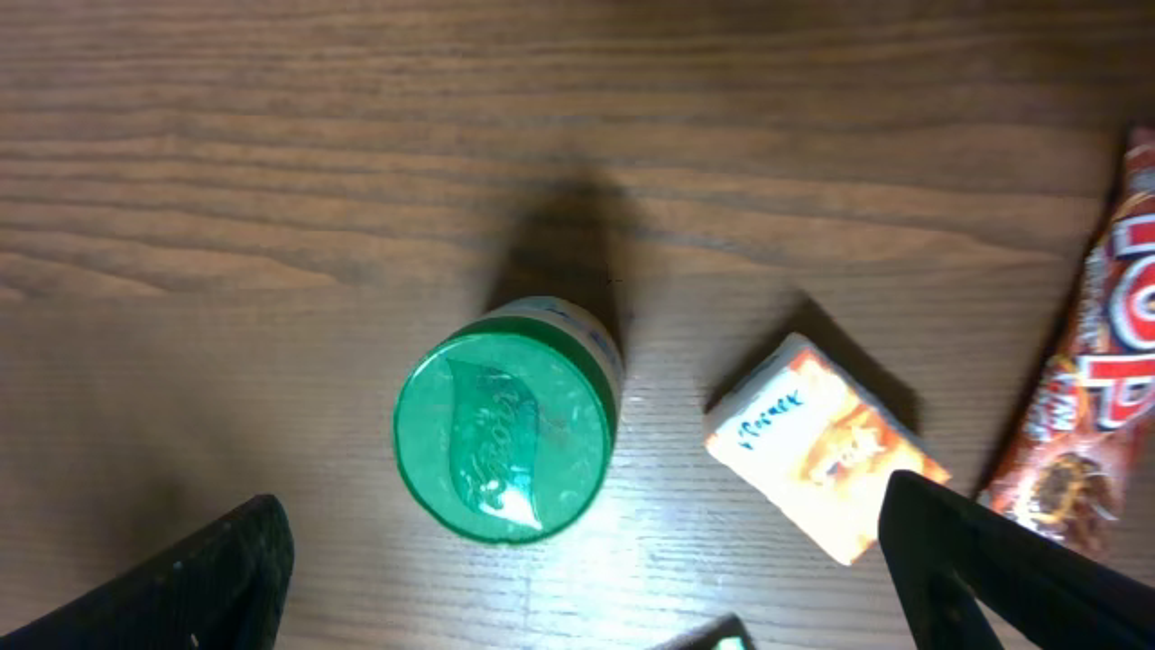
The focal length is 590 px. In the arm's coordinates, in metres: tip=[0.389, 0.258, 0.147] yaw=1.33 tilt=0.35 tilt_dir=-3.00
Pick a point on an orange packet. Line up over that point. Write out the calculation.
Orange packet: pixel (803, 434)
Where the gripper would land: (606, 421)
Gap right in the picture ≈ 0.067 m
Gap up in the picture ≈ -0.016 m
Picture right, in the arm's axes = (cos(yaw), sin(yaw)) = (cos(1.33), sin(1.33)) = (0.238, 0.971)
Picture up, in the arm's axes = (-sin(yaw), cos(yaw)) = (-0.971, 0.238)
Move = gap right · picture right + gap up · picture up = 0.067 · (0.238, 0.971) + (-0.016) · (-0.971, 0.238) = (0.031, 0.061) m
Target = tip + move = (0.389, 0.258) + (0.031, 0.061) = (0.420, 0.319) m
Distance to move = √(0.031² + 0.061²) = 0.068 m
Lined up already (within 0.02 m)? 0.068 ≥ 0.02, so no
